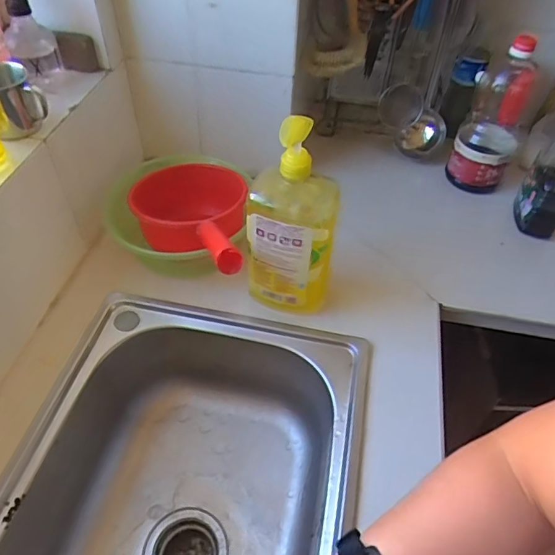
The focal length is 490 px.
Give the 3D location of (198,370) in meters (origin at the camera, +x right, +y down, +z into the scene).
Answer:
(-0.126, 0.149, 0.776)

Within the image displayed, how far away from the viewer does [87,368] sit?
0.659 meters

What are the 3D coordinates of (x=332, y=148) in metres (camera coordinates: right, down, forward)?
(0.121, -0.283, 1.062)

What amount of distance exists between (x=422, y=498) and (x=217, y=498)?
1.396 feet

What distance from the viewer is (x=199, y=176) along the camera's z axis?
0.772m

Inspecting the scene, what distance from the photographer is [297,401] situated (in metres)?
0.745

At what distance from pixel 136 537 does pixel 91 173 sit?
0.511 metres

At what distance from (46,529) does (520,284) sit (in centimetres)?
85.5

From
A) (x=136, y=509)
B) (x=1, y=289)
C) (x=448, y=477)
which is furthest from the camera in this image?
(x=136, y=509)

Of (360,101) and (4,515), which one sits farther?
(360,101)

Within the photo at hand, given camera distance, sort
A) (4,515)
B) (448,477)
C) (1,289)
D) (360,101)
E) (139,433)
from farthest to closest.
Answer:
(360,101), (139,433), (1,289), (4,515), (448,477)

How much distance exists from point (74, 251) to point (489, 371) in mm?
828

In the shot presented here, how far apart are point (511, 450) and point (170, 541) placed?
0.534m

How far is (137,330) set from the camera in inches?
26.88

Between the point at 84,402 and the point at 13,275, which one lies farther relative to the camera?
the point at 84,402

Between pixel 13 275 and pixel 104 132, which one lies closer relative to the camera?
pixel 13 275

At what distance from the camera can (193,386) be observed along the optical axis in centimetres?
78.5

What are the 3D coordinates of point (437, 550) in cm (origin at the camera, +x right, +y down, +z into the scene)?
(11.1, 19.0, 33.8)

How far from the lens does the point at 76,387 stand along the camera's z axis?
64.7 centimetres

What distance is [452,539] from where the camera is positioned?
1.105ft

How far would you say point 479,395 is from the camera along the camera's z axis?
101.8 cm

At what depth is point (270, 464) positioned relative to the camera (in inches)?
28.71

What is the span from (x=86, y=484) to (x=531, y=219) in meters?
0.834
